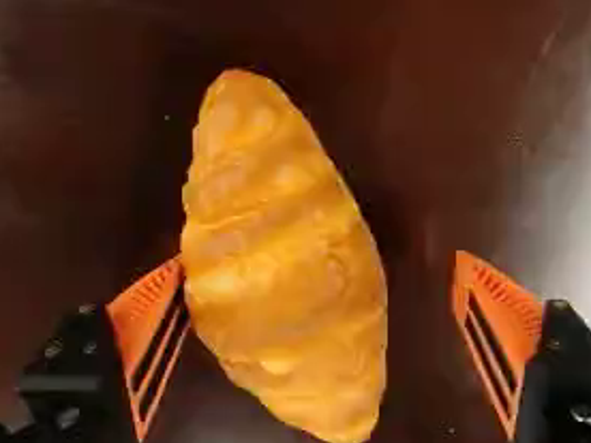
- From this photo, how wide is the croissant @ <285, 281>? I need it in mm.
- About 64 millimetres across.
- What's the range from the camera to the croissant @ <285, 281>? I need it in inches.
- That's 6.1 inches.
